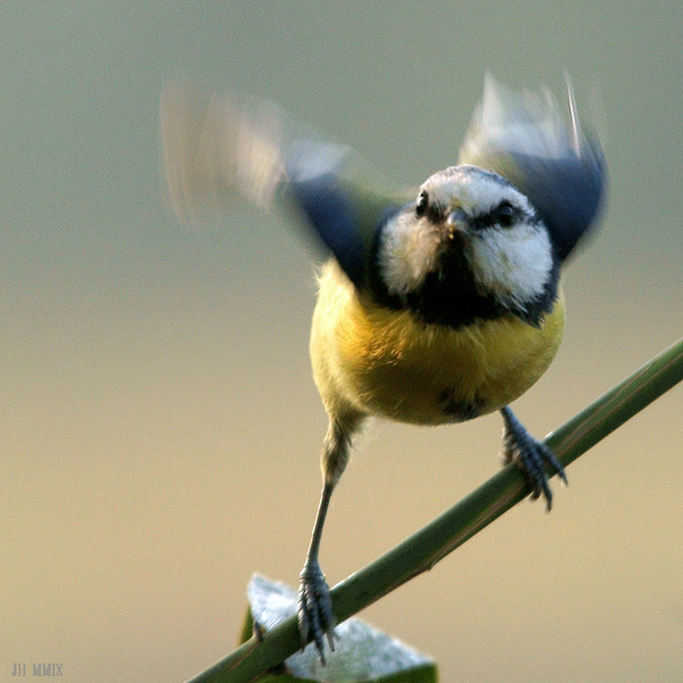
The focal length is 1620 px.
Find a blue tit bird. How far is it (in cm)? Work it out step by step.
Pixel: (408, 263)
Edge pixels: (184, 85), (562, 477)
Size in the image = sqrt((562 - 184)**2 + (477 - 85)**2) = 545 px
Actual size ~ 8.5 cm
Depth = focal length * actual size / size in the image = 1620 * 8.5 / 545 = 25.3 cm
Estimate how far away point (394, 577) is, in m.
0.21
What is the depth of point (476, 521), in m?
0.21
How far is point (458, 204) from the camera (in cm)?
24.1
